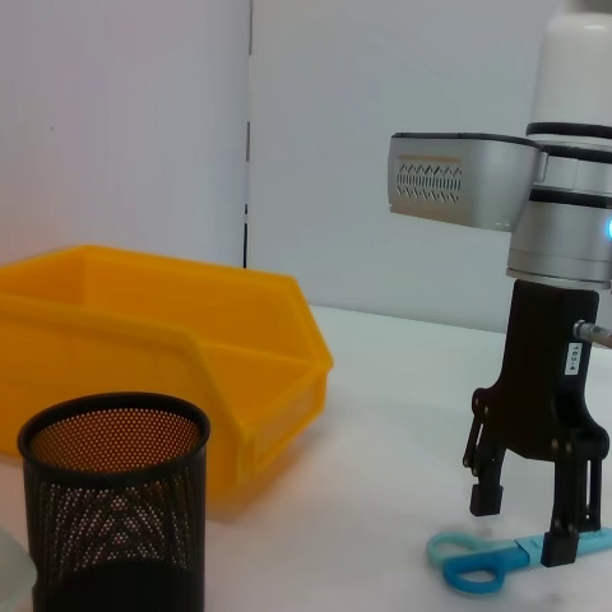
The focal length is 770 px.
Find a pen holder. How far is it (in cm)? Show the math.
Location: (111, 510)
Opposite edges: (26, 502), (205, 502)
Size in pixels = 205 − 26 = 179 px
Physical size ≈ 7.6 cm
Distance from the camera = focal length × physical size ÷ size in pixels = 770 × 7.6 ÷ 179 = 32.7 cm
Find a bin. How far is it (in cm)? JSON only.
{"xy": [125, 332], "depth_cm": 45.6}
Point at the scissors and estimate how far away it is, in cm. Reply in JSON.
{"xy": [496, 564], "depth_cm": 43.9}
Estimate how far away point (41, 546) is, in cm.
34.0
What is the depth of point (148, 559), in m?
0.344
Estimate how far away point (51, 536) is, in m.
0.336
